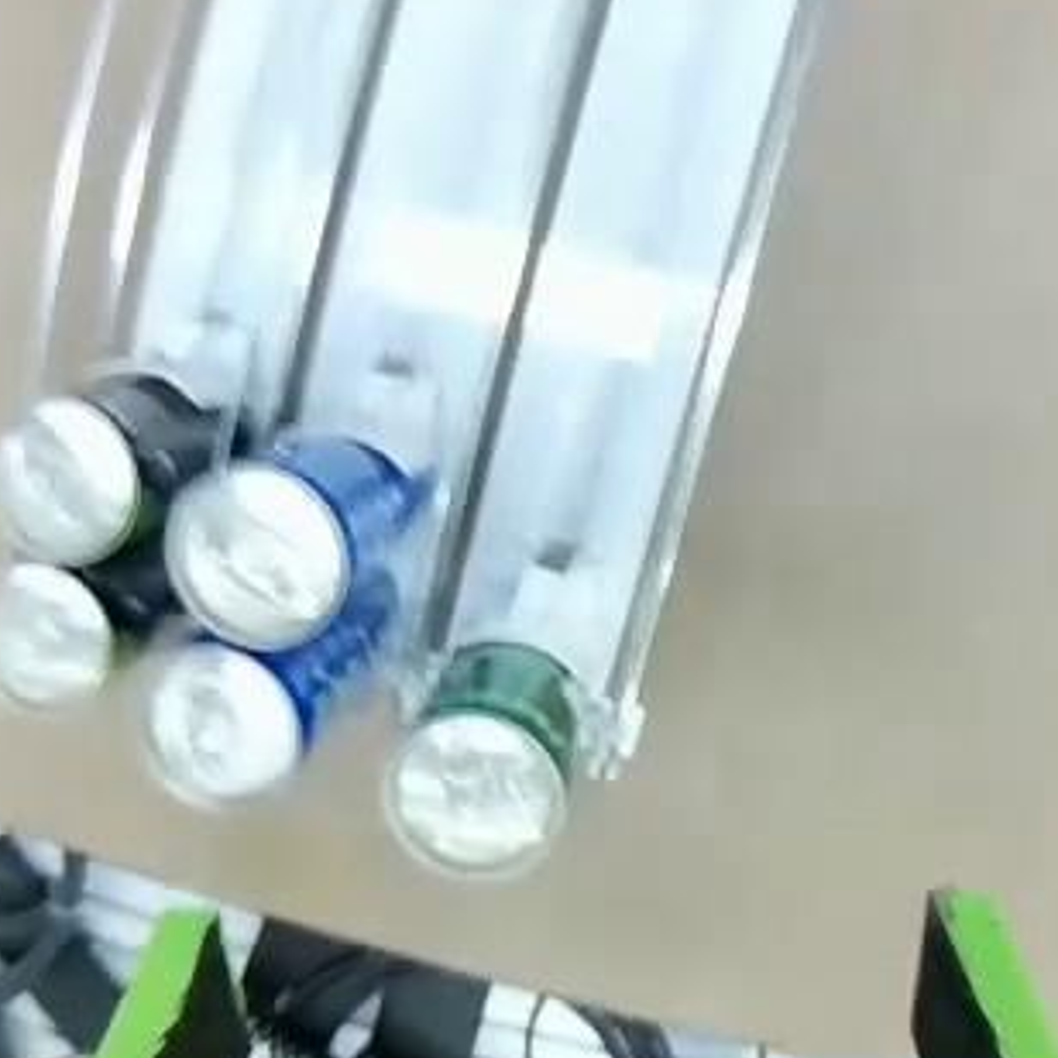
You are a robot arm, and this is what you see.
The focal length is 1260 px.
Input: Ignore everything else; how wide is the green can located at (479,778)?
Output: To fit around the green can located at (479,778), the fingers should spread 1.8 inches.
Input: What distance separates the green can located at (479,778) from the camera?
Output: Along the camera's viewing axis, the green can located at (479,778) is 13.6 inches out.
